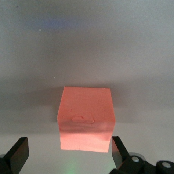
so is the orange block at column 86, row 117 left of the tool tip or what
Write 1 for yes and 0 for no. 0
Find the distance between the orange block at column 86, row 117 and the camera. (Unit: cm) around 14.8 cm
